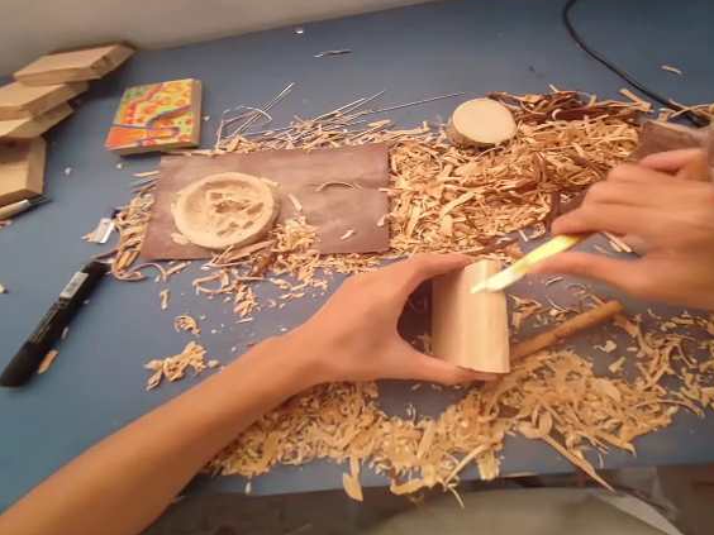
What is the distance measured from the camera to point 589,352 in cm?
27.5

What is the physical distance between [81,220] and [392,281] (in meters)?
0.346

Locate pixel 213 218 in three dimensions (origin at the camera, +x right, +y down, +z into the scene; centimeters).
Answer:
(-12.4, -5.8, 36.3)

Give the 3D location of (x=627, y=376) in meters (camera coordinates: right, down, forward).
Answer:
(0.186, 0.099, 0.266)

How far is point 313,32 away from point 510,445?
563 millimetres

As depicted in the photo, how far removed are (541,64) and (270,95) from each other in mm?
280

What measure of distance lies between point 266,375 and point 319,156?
0.246 meters

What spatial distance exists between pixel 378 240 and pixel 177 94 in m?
0.307

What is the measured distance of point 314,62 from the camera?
0.417 meters

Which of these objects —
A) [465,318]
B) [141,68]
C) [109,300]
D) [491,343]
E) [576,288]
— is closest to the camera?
[491,343]

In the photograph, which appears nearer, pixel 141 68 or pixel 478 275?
pixel 478 275

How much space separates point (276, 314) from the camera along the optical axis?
1.113ft

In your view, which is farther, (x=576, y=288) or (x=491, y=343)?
(x=576, y=288)

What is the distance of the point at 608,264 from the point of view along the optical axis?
0.670 feet

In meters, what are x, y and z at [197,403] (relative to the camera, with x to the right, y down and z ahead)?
(-0.097, 0.111, 0.274)

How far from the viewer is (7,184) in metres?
0.421

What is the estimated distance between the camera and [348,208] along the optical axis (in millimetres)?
344

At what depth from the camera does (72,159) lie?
442mm

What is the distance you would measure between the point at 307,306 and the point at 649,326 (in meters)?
0.256

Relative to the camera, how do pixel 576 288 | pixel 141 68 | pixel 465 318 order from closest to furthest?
pixel 465 318, pixel 576 288, pixel 141 68

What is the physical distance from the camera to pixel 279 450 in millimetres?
304

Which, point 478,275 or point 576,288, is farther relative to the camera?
point 576,288

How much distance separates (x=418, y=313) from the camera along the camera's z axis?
313mm
